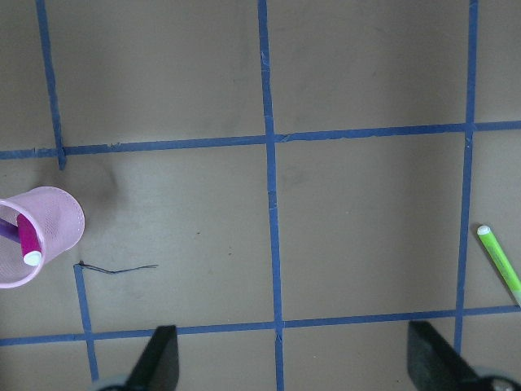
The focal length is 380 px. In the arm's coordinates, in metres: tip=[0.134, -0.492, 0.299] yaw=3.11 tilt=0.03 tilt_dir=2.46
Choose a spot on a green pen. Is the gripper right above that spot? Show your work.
Green pen: pixel (489, 240)
Where the gripper would land: (267, 211)
Error right in the image ~ 0.272 m
Error up in the image ~ -0.042 m
Image right, in the arm's axes = (cos(yaw), sin(yaw)) = (cos(3.11), sin(3.11)) = (-1.000, 0.032)
Image up, in the arm's axes = (-sin(yaw), cos(yaw)) = (-0.032, -1.000)
Move = error right * image right + error up * image up = 0.272 * (-1.000, 0.032) + (-0.042) * (-0.032, -1.000) = (-0.271, 0.051) m
Goal = tip + move = (0.134, -0.492) + (-0.271, 0.051) = (-0.137, -0.441) m
Length of the move = sqrt((-0.271)**2 + 0.051**2) = 0.276 m
Lined up (within 0.02 m)? 0.276 >= 0.02, so no
